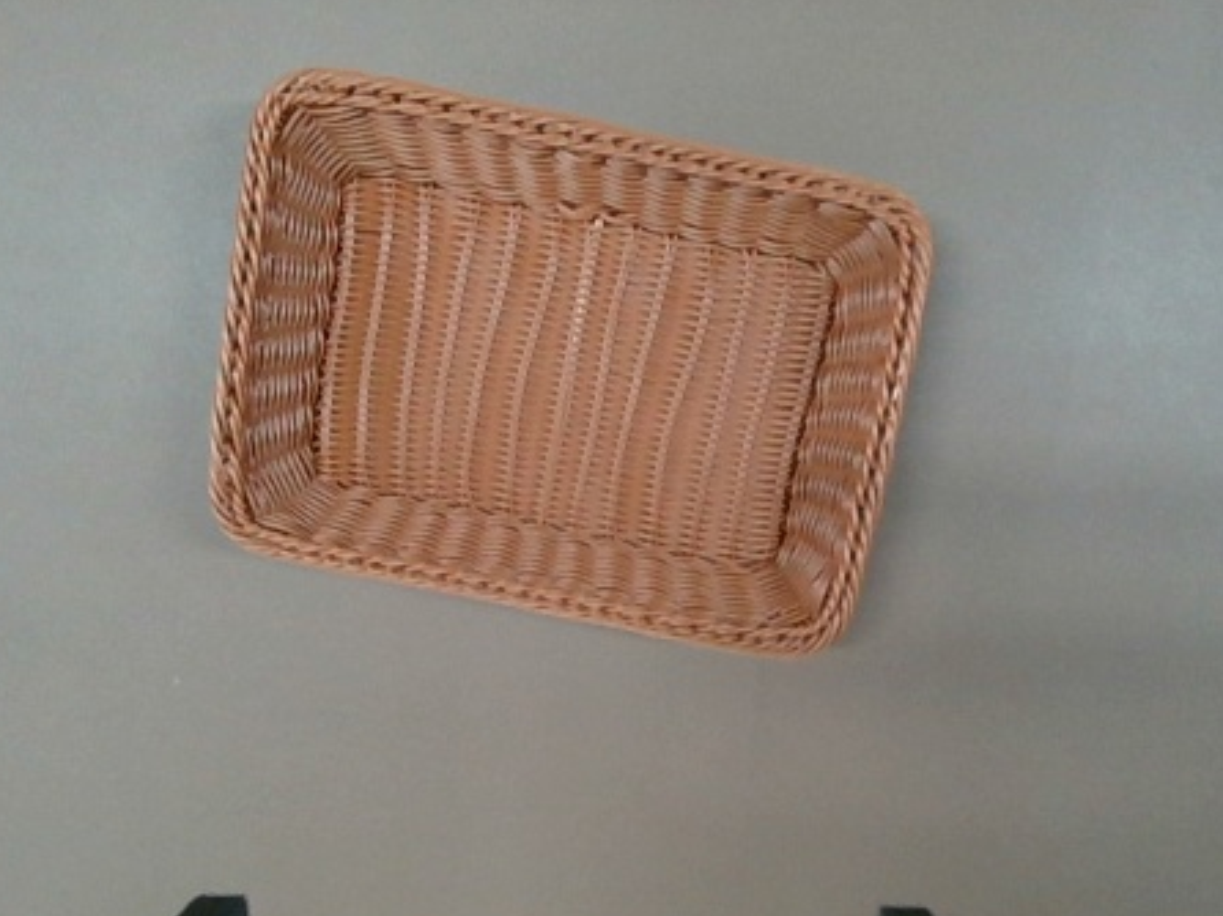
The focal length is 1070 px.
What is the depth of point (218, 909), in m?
0.14
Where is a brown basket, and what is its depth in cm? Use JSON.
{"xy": [563, 366], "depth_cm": 59.7}
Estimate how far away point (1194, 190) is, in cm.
58.3
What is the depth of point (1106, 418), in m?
0.61
